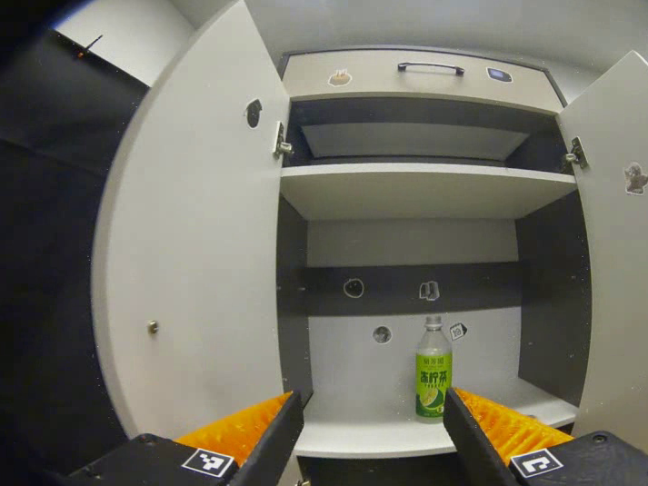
[request] Can you tell how far the surface at [503, 172] is from the camera in cm? Return JSON.
[reply] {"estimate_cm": 35.3}
[request] Please estimate how far the green label at [434, 371] lies from the surface at [201, 283]. (in cm) Return JSON.
[reply] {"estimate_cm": 37.5}
[request] the surface at [201, 283] or the green label at [434, 371] nearer to camera
Return JSON.
[reply] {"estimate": "surface at [201, 283]"}
[request] How far is the handle at [430, 65] from the surface at [573, 274] in cm? Return JSON.
[reply] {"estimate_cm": 48.6}
[request] How much further from the lens than the surface at [165, 436] is the surface at [598, 378] in cm? Return JSON.
[reply] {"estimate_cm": 12.0}
[request] Nearer to camera: the surface at [258, 449], or the handle at [430, 65]? Return JSON.
[reply] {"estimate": "surface at [258, 449]"}
